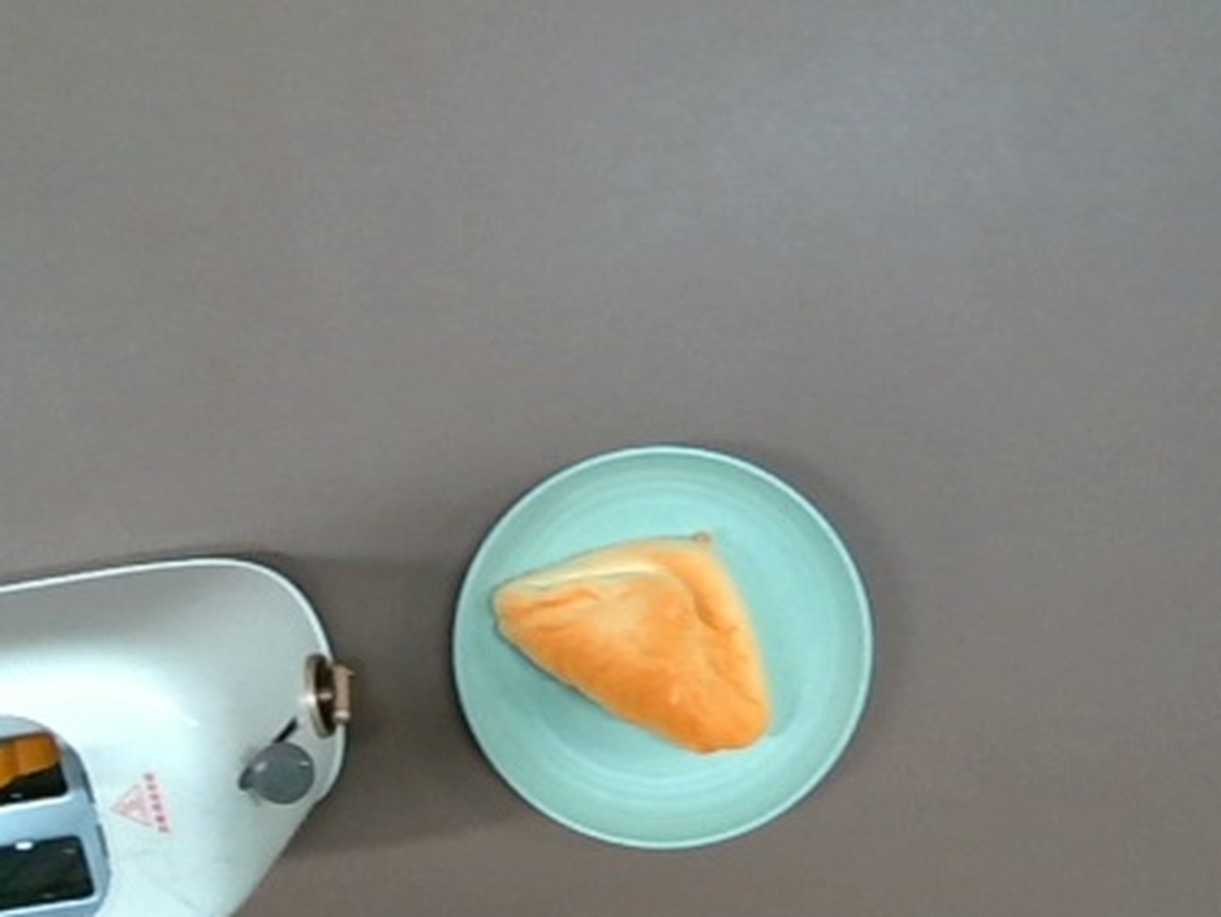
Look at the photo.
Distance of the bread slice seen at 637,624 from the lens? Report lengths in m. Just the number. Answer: 0.570
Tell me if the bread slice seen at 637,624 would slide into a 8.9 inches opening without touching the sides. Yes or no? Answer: Yes.
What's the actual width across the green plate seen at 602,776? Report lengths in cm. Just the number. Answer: 20.1
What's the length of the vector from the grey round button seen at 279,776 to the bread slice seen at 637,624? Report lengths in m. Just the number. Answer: 0.173
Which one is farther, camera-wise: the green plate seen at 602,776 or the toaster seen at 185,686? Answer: green plate
